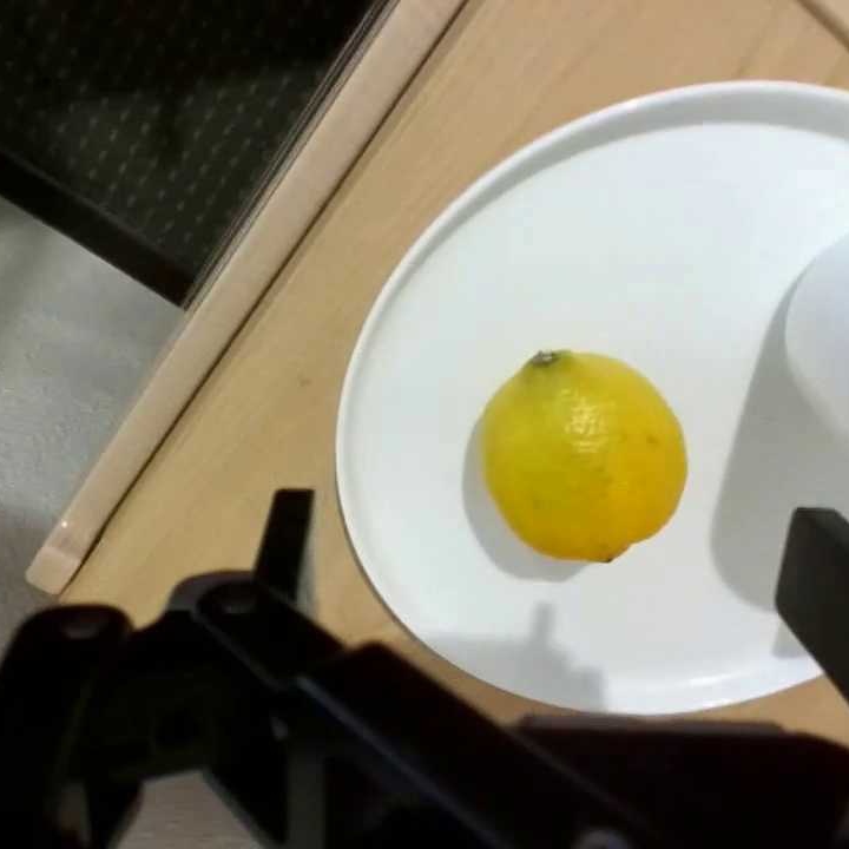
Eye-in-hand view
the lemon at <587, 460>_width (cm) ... 7
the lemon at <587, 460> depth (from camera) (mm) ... 270
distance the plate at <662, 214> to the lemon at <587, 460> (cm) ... 9
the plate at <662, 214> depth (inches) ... 12
